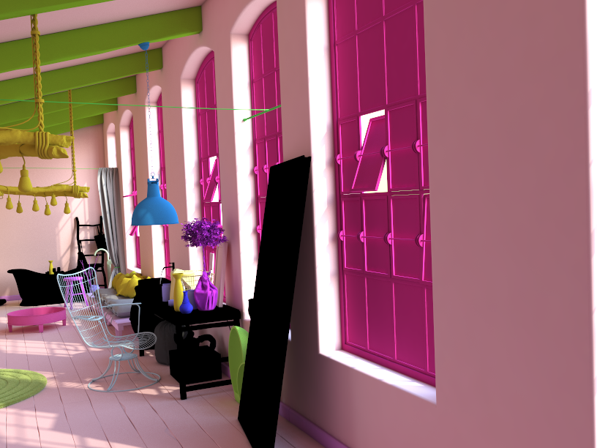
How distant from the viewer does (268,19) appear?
614 cm

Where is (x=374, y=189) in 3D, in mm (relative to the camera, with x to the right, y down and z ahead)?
(507, -228, 4339)

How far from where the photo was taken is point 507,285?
120 inches

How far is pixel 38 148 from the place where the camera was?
16.0 ft

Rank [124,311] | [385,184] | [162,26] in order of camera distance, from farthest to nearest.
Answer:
[385,184], [124,311], [162,26]

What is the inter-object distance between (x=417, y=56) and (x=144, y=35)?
4063 mm

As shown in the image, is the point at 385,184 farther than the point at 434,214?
Yes

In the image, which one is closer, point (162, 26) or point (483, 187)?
point (483, 187)

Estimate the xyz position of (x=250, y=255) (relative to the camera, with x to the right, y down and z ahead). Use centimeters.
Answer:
(-49, 33, 664)

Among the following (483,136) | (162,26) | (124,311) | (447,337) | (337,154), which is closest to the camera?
(483,136)

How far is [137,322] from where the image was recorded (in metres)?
8.52

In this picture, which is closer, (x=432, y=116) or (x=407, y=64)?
(x=432, y=116)

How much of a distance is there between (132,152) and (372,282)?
9319 mm

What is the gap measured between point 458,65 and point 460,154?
452mm

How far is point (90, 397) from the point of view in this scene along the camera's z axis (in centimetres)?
656

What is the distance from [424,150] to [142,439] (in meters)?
3.28

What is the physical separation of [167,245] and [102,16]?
15.1 ft

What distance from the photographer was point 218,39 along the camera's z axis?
6854 mm

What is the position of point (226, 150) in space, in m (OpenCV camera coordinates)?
(-0.75, -0.77, 6.81)

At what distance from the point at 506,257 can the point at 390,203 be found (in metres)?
1.37

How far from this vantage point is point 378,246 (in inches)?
178

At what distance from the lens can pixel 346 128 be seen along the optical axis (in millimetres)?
4857

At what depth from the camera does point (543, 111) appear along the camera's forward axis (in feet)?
9.14
